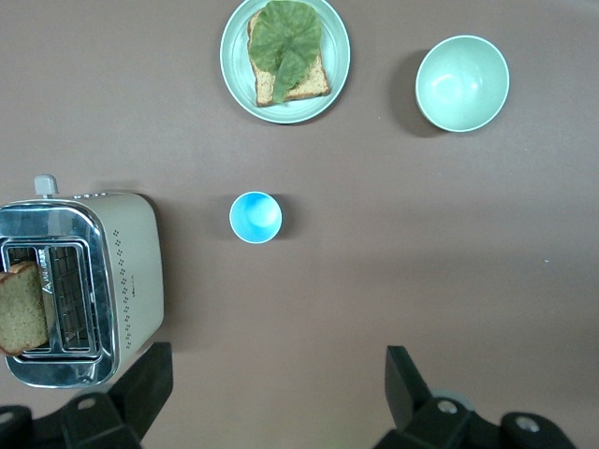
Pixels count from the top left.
> To keep a napkin apart from the bowl located at (462,79), which side of the photo, left or right, should it be placed on?
Left.
> If the photo were rotated 180 degrees, which side would the bowl located at (462,79) end up on, left or right?
Left.
